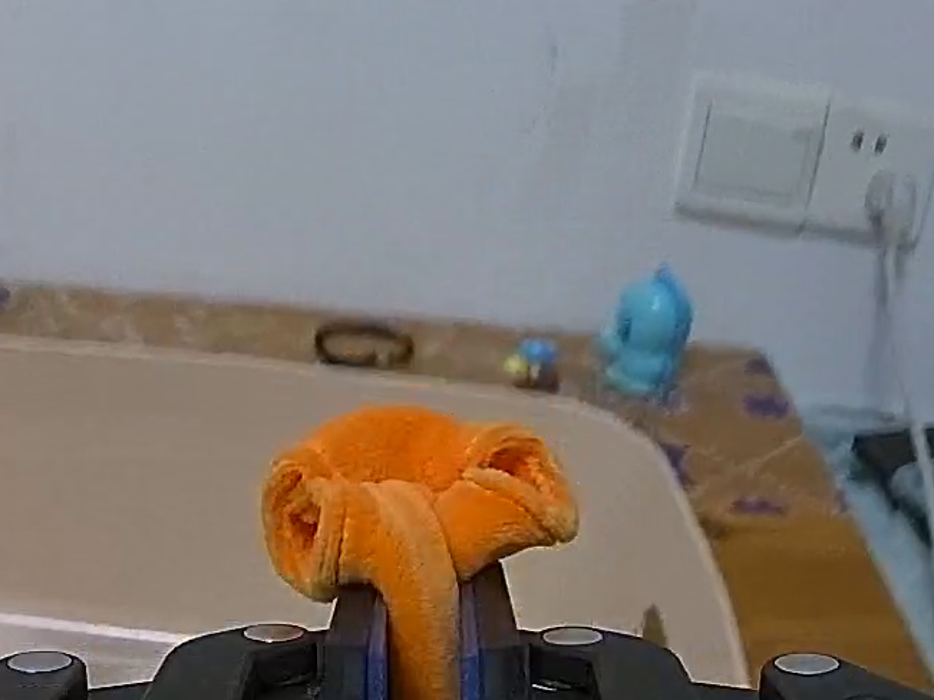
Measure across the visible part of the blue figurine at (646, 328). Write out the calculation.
Physical size ≈ 8.1 cm
Edge pixels: (625, 394), (667, 267)
Size in pixels = √((667 − 625)² + (394 − 267)²) = 134 px
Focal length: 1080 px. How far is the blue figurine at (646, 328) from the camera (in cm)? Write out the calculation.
Depth = focal length × physical size ÷ size in pixels = 1080 × 8.1 ÷ 134 = 65.3 cm
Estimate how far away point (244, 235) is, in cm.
68.9
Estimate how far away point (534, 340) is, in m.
0.631
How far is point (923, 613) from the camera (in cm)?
55.5
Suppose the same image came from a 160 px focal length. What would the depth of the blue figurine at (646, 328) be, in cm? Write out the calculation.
Depth = focal length × physical size ÷ size in pixels = 160 × 8.1 ÷ 134 = 9.7 cm
